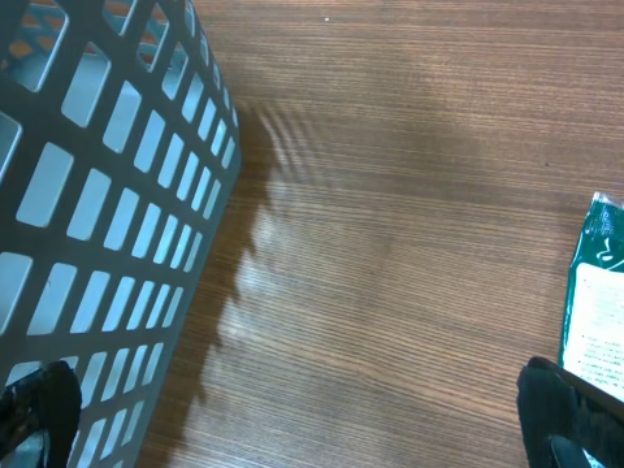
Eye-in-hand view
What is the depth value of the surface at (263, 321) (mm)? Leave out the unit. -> 304
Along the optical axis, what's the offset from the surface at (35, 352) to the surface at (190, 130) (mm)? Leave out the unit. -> 73
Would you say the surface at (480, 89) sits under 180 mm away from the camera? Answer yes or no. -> no
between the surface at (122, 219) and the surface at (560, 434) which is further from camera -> surface at (122, 219)
